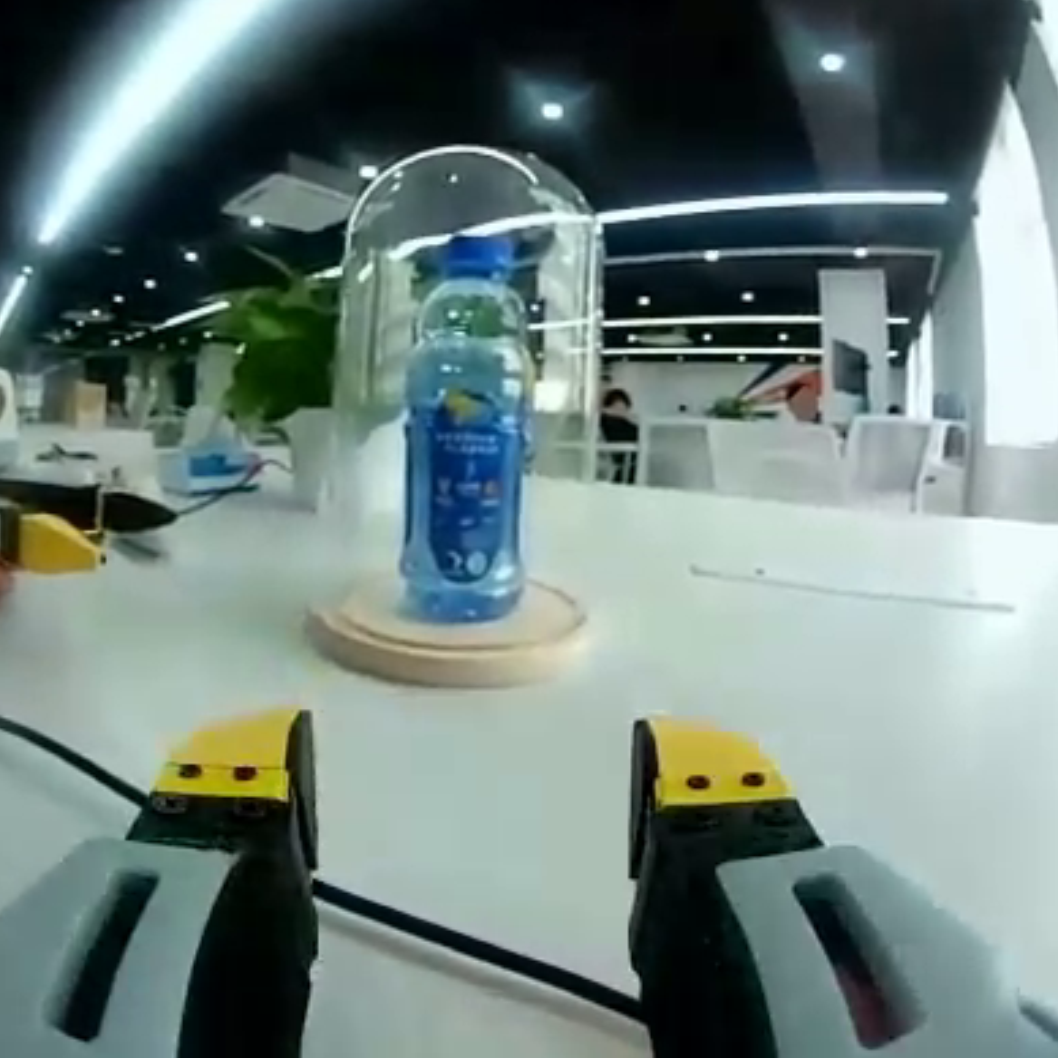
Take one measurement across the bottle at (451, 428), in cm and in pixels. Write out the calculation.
Real size ≈ 6.2 cm
Endpoints: (406, 428), (525, 430)
Apparent size = √((525 − 406)² + (430 − 428)²) = 119 px
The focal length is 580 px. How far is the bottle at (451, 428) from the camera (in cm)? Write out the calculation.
Distance = focal length × real size ÷ apparent size = 580 × 6.2 ÷ 119 = 30.2 cm
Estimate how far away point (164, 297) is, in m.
4.72
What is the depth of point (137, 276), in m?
4.68
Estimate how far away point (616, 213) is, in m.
3.92
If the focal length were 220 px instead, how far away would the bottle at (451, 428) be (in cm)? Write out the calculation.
Distance = focal length × real size ÷ apparent size = 220 × 6.2 ÷ 119 = 11.5 cm
